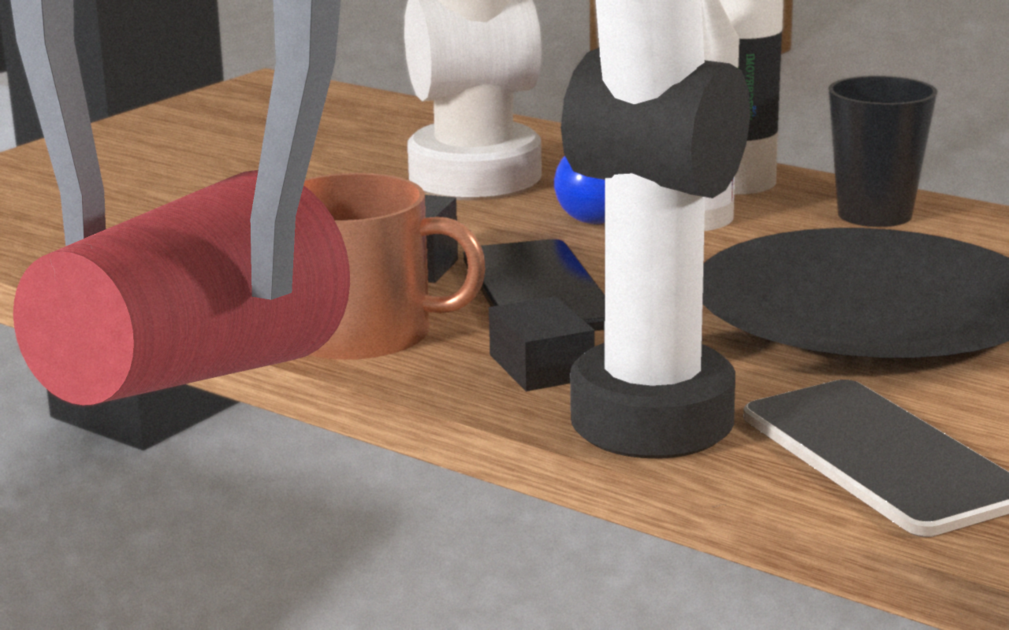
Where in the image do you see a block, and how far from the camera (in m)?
[538, 341], 1.007 m

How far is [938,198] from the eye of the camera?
130.7 centimetres

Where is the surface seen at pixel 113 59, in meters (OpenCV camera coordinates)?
(-0.516, -0.338, 2.414)

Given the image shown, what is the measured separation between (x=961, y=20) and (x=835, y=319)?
13.333 ft

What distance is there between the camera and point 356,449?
2.615m

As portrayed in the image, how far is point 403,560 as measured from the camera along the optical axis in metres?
2.321

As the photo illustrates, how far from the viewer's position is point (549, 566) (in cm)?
230.0

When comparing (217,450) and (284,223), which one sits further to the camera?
(217,450)

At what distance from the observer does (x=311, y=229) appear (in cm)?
63.8

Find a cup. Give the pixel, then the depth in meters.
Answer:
(176, 298), 0.582 meters

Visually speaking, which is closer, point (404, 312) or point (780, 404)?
point (780, 404)

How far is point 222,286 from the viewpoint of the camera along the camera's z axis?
0.598 meters

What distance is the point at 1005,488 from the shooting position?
883 millimetres

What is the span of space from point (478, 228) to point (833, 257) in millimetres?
248

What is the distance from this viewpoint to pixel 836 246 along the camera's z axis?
1188 millimetres

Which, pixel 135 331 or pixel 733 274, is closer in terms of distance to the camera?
pixel 135 331

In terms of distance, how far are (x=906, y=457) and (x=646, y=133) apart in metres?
0.211

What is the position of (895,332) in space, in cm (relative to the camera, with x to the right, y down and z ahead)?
(23.0, 1.0, 107.3)

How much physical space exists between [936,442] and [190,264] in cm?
47.4
